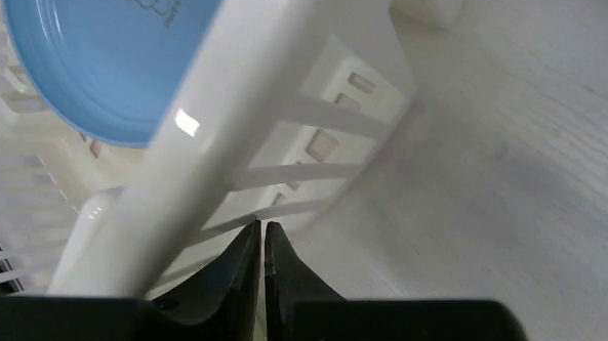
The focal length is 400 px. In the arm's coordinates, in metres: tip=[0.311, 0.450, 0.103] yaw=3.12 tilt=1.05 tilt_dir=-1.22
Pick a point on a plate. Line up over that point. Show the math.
Plate: at (110, 12)
Spot straight below the gripper: (263, 232)
Gap right in the image ≈ -0.142 m
Gap up in the image ≈ 0.135 m
Image right, in the arm's axes = (cos(yaw), sin(yaw)) = (cos(3.12), sin(3.12)) = (-1.000, 0.022)
Image up, in the arm's axes = (-sin(yaw), cos(yaw)) = (-0.022, -1.000)
Move = gap right * image right + gap up * image up = -0.142 * (-1.000, 0.022) + 0.135 * (-0.022, -1.000) = (0.139, -0.138) m
New position = tip + move = (0.311, 0.450) + (0.139, -0.138) = (0.450, 0.312) m
Length of the move = sqrt(0.139^2 + (-0.138)^2) = 0.196 m
Lined up before moving (within 0.02 m)? 0.196 >= 0.02, so no
